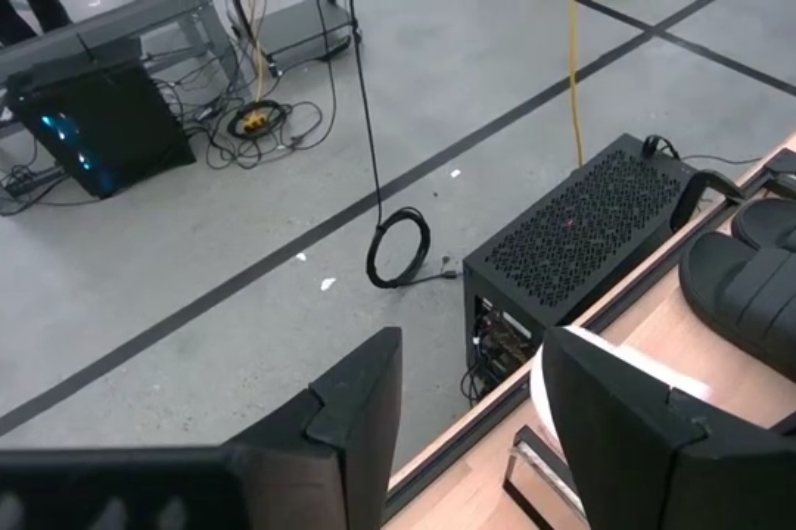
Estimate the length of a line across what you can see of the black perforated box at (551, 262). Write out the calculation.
True size ≈ 65.4 cm
Edge pixels: (467, 330), (678, 161)
Size in the image = sqrt((678 - 467)^2 + (330 - 161)^2) = 270 px
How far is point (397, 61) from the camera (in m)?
2.571
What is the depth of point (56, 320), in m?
1.722
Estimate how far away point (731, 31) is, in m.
2.530
